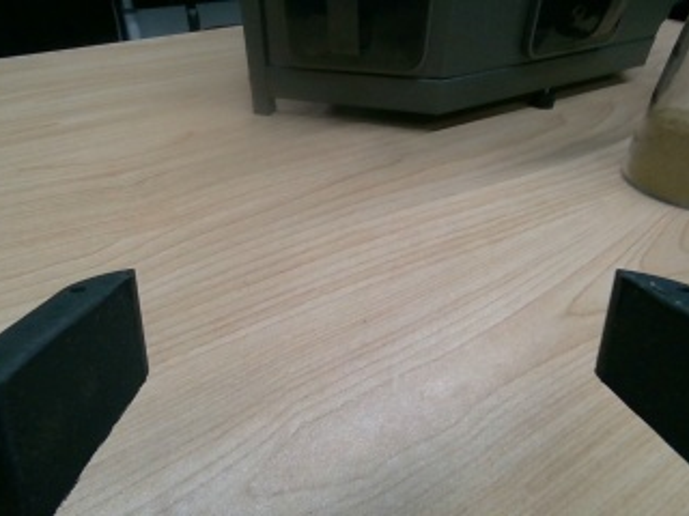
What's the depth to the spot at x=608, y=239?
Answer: 19.0 cm
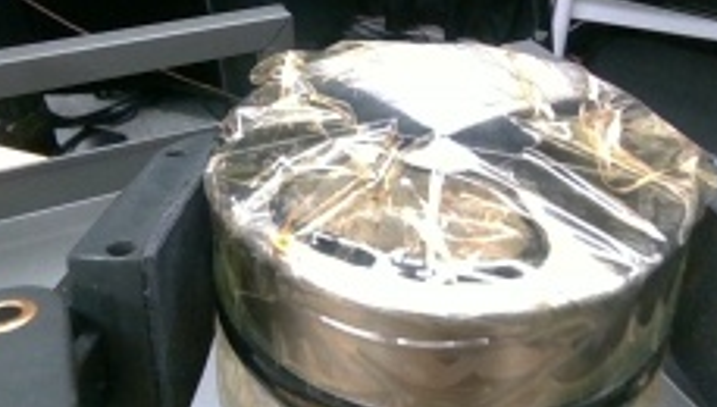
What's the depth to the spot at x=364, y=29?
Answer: 221.0 cm
